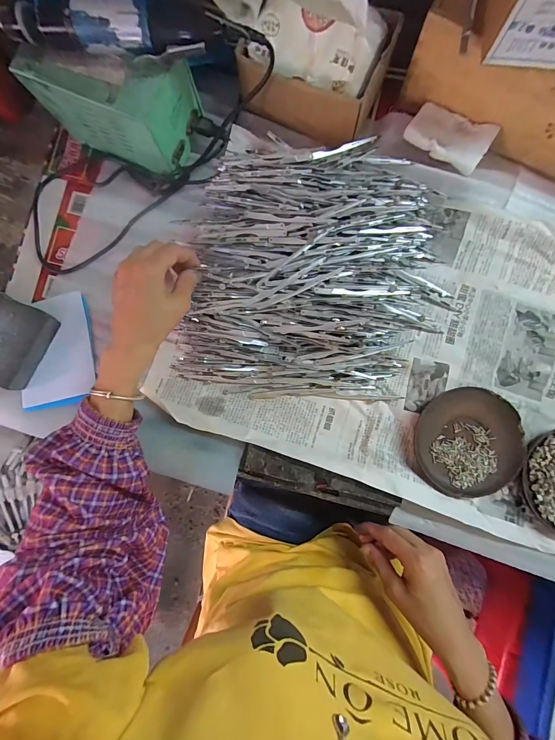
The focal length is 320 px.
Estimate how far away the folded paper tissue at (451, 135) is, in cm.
36.9
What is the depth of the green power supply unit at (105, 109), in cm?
36.8
